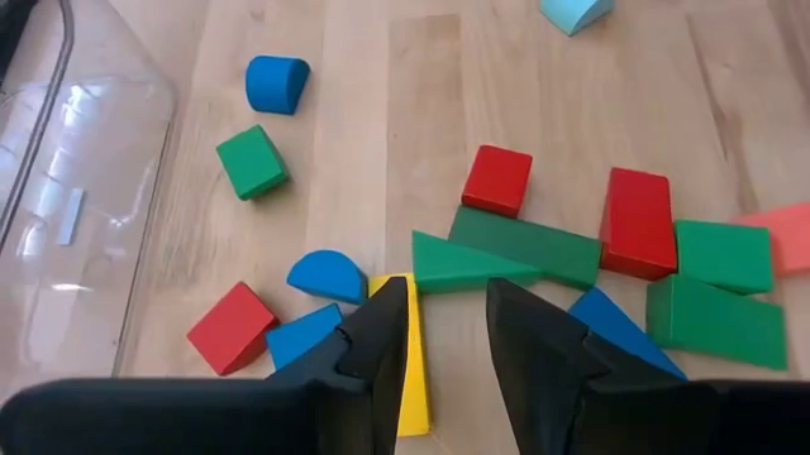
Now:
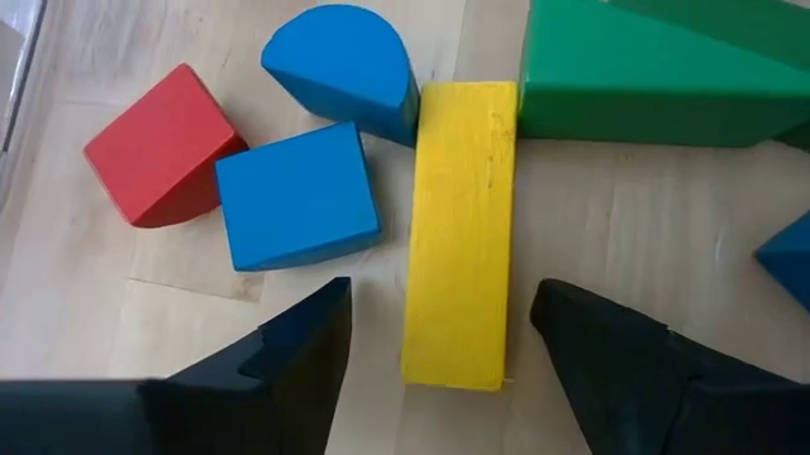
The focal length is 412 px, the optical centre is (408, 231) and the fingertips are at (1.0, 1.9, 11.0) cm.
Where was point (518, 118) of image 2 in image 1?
[417, 288]
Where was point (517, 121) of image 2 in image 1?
[417, 290]
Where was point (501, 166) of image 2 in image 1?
[411, 316]
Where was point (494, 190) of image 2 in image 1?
[410, 328]
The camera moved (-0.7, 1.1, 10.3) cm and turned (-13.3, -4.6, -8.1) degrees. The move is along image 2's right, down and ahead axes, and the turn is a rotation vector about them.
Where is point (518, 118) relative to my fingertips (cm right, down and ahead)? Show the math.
Same point in image 1: (417, 288)
Lens distortion: small
Without the rotation = (417, 288) rotated by (13.3, 4.6, 8.1) degrees = (449, 195)
Parallax in y = 195 - 118 = 77 px
Pixels from centre = 195 - 231 = -36 px
Depth = (focal length · move down - pixels from centre · move ahead) / parallax = (412 · 1.1 - (-36) · 10.3) / 77 = (453.2 - (-370.8)) / 77 = 824 / 77 = 10.7 cm
Right of the camera = (x - centre x) · depth / focal length = (518 - 408) · 10.7 / 412 = 2.9 cm
Down from the camera = (y - centre y) · depth / focal length = (118 - 231) · 10.7 / 412 = -2.9 cm
From the fingertips = (right, down, depth) - fingertips = (2.9, -2.9, 10.7) - (1.0, 1.9, 11.0) = (1.9, -4.8, -0.3) cm
Between the fingers? no
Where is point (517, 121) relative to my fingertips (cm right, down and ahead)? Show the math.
Same point in image 1: (417, 290)
Lens distortion: small
Without the rotation = (417, 290) rotated by (13.3, 4.6, 8.1) degrees = (448, 197)
Parallax in y = 197 - 121 = 76 px
Pixels from centre = 197 - 231 = -34 px
Depth = (focal length · move down - pixels from centre · move ahead) / parallax = (412 · 1.1 - (-34) · 10.3) / 76 = (453.2 - (-350.2)) / 76 = 803.4 / 76 = 10.6 cm
Right of the camera = (x - centre x) · depth / focal length = (517 - 408) · 10.6 / 412 = 2.8 cm
Down from the camera = (y - centre y) · depth / focal length = (121 - 231) · 10.6 / 412 = -2.8 cm
From the fingertips = (right, down, depth) - fingertips = (2.8, -2.8, 10.6) - (1.0, 1.9, 11.0) = (1.8, -4.7, -0.4) cm
Between the fingers? no
